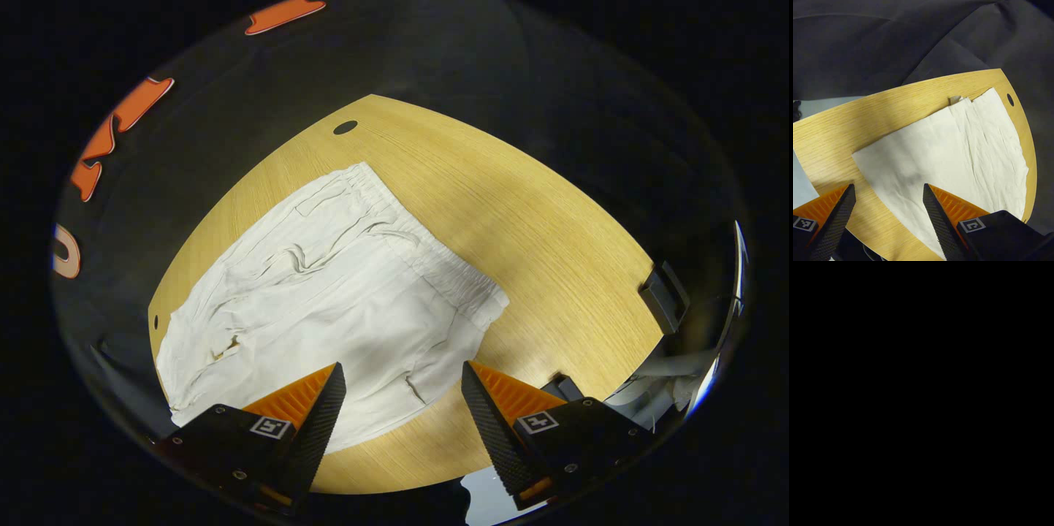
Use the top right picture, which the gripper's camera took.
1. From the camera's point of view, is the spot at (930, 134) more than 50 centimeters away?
No
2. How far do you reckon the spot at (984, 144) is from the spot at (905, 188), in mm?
Close to 212 millimeters.
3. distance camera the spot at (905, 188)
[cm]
The camera is 18.0 centimeters from the spot at (905, 188).
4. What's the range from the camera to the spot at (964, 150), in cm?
Somewhere near 26.0 centimeters.
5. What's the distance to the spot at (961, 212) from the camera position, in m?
Depth: 0.094 meters.
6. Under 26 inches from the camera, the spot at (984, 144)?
Yes
